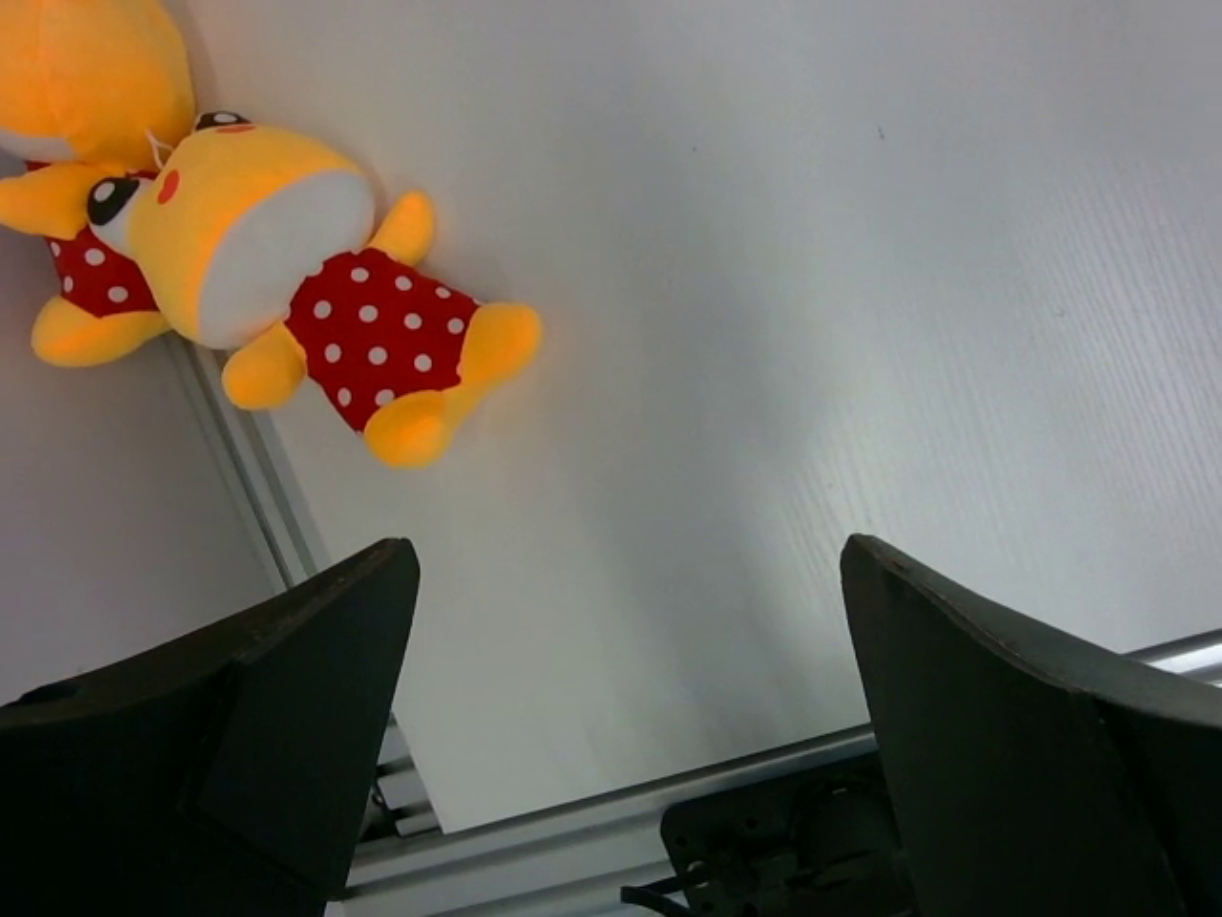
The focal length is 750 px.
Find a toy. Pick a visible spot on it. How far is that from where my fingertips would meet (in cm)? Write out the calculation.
Where the fingertips would meet: at (625, 556), depth ≈ 14.9 cm
Toy: at (249, 239), depth ≈ 31.4 cm
Ahead = object depth − fingertip depth = 31.4 − 14.9 = 16.5 cm
Right of the fingertips ≈ -15.9 cm
Down from the fingertips ≈ -11.3 cm
Straight-line distance = √(ahead² + right² + down²) = √(16.5² + (-15.9)² + (-11.3)²) = 25.5 cm
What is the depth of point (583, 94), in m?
0.362
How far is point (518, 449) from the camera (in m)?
0.394
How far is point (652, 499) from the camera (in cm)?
38.6
